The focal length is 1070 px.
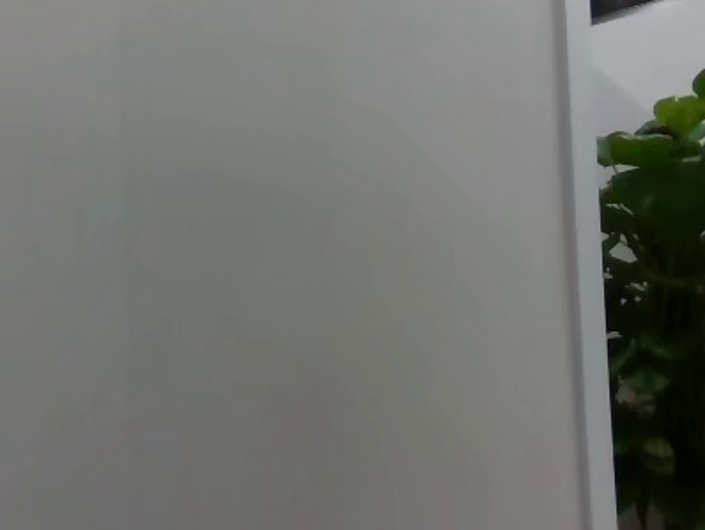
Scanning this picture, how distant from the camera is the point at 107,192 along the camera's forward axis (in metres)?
0.66

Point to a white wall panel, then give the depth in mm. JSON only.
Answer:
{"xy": [131, 293], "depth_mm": 673}

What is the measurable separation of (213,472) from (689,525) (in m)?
2.17

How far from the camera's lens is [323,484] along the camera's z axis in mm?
796

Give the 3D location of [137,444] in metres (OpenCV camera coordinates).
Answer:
(-0.136, 0.113, 0.668)

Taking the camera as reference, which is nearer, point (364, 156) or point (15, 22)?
point (15, 22)

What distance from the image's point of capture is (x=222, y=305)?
28.76 inches

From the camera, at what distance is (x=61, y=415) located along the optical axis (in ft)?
2.06

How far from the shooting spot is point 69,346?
635 millimetres

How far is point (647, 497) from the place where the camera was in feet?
8.82

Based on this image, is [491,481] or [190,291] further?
[491,481]

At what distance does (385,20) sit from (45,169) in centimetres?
35.8

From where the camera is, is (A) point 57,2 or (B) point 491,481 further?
(B) point 491,481

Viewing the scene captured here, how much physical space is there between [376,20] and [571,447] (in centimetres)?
47.9

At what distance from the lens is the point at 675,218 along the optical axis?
2.50 metres

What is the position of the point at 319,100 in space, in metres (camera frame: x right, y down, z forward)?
(-0.025, -0.125, 0.819)

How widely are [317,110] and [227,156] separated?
105 mm

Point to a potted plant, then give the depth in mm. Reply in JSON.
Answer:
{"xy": [670, 381], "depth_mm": 2606}

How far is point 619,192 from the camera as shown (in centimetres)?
254.7
